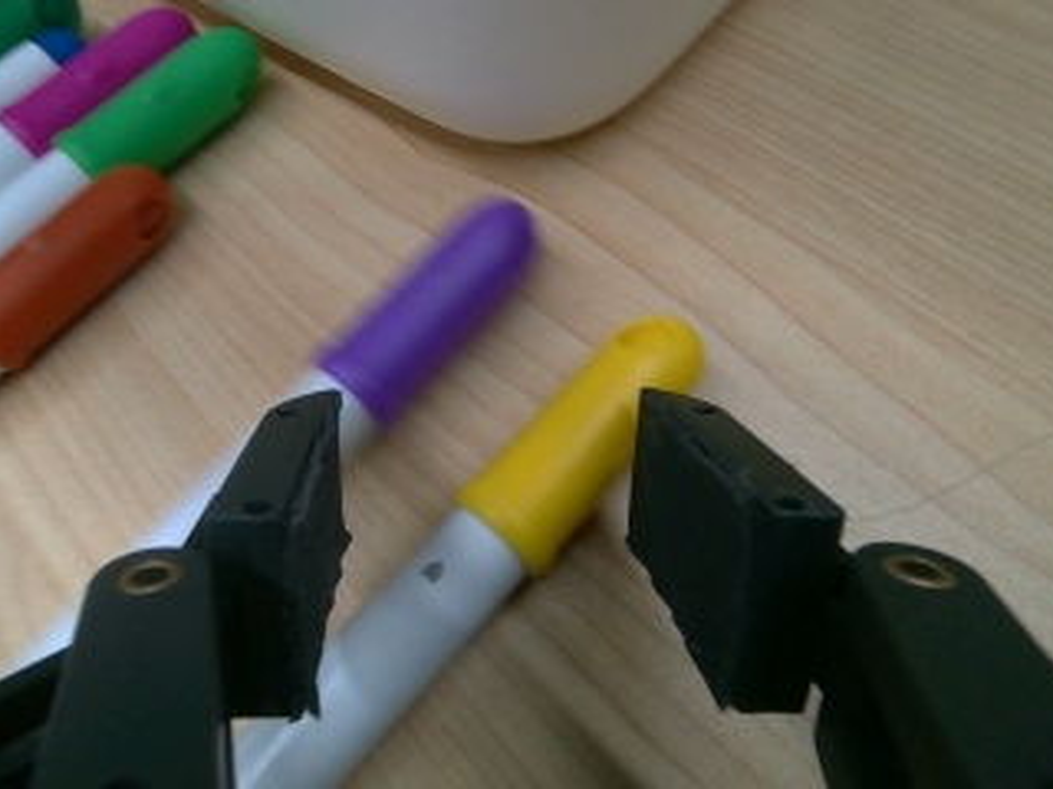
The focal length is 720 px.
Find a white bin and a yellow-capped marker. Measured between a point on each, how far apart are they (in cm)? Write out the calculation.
White bin: pixel (472, 57), depth ≈ 12.0 cm
Yellow-capped marker: pixel (577, 442), depth ≈ 11.4 cm
Difference across the image ≈ 6.6 cm
Depth difference = 12.0 - 11.4 = 0.6 cm
Straight-line distance = √(difference across the image² + depth difference²) = √(6.6² + 0.6²) = 6.6 cm
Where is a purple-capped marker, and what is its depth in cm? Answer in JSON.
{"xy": [429, 307], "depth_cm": 12.4}
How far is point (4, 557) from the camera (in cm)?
12.4
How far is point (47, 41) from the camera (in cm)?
16.1
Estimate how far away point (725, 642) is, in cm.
7.2
